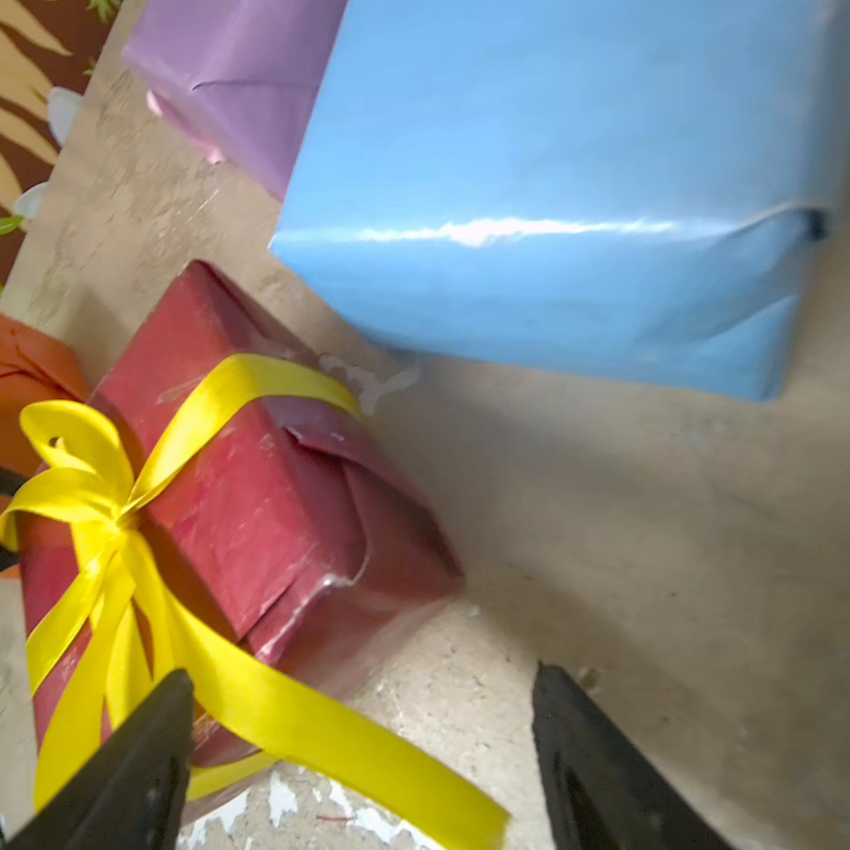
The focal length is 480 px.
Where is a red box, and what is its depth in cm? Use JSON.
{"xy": [290, 529], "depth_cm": 11.8}
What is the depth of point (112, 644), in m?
0.14
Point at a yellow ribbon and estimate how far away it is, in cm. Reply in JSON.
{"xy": [299, 727], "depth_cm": 10.6}
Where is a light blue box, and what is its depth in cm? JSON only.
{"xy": [569, 184], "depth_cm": 9.7}
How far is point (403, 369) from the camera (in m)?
0.21
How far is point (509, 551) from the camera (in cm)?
16.2
